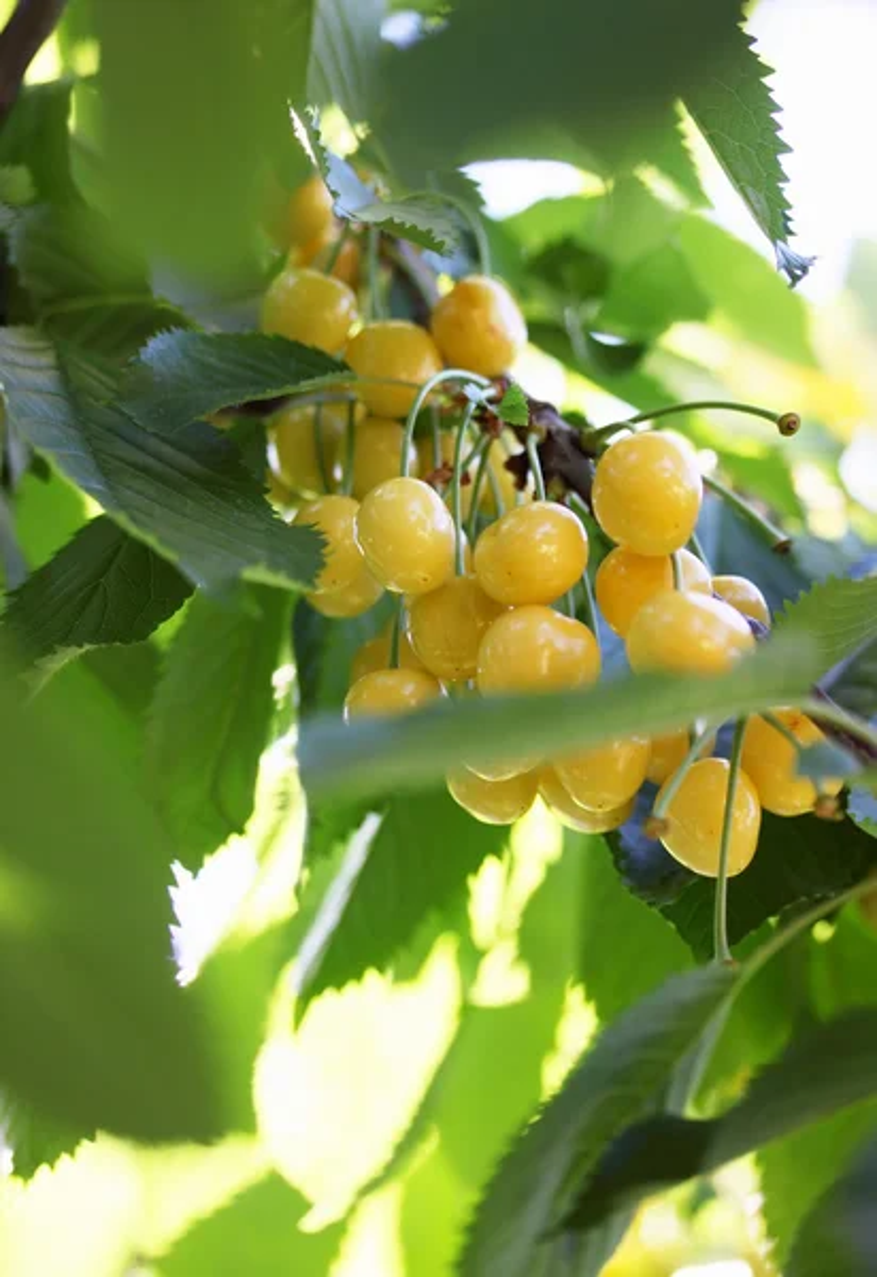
how long is the thing, the bunch of fruit at (518, 571)
(Unit: centimeters) Roughly is fine. Return JSON.
Answer:
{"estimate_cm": 13}
Which is bigger, really: the cherry stem at (726, 850) or the ripe yellow fruit at (688, 635)? Return JSON.
Answer:
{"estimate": "cherry stem"}
How do the bunch of fruit at (518, 571) and the dark shadowed leaf at (216, 716) compare, which is closer to the camera? Return JSON.
Answer:
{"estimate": "bunch of fruit"}
What does the bunch of fruit at (518, 571) measure across (centimeters)? Roughly is fine. Return JSON.
Answer:
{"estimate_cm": 8}
please estimate depth for the cherry stem at (726, 850)
(Unit: centimeters) Roughly is fine. Return JSON.
Answer:
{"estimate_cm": 33}
